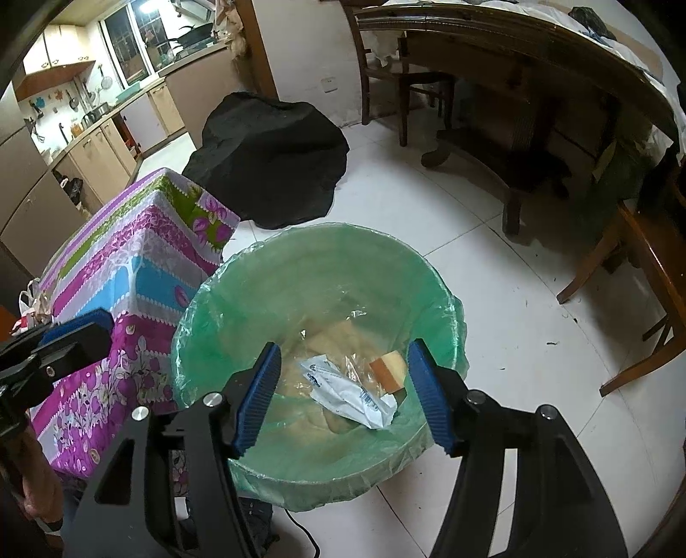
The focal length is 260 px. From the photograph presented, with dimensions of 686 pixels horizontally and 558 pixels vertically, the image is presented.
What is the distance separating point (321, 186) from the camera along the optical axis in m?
1.059

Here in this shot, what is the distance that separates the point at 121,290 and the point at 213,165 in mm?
885

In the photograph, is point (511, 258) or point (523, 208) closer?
point (511, 258)

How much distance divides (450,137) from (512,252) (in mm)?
533

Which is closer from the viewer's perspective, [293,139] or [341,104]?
[293,139]

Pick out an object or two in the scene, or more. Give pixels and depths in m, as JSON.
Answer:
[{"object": "orange-and-cream block", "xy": [388, 369], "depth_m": 0.312}, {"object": "white tiled floor", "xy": [493, 266], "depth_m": 0.770}, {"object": "crumpled white wrapper", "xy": [347, 393], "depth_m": 0.288}, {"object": "bin", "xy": [317, 275], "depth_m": 0.306}, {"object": "floral purple cloth", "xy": [142, 266], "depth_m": 0.275}]

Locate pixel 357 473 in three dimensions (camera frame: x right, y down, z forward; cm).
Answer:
(0.8, 12.4, 14.1)

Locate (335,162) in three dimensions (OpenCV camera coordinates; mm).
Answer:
(-49, -567, 1139)

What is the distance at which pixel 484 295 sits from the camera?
72.4 centimetres

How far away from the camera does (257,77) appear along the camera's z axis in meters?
1.076

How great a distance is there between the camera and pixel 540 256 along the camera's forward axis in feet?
2.486

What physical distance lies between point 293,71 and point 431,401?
5.118 feet

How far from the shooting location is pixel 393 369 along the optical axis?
0.312 metres

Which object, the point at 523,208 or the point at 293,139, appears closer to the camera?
the point at 523,208

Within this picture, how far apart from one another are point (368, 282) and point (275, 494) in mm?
232

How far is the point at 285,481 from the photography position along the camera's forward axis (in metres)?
0.142

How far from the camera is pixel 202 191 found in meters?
0.511

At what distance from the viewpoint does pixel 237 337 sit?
27.4cm
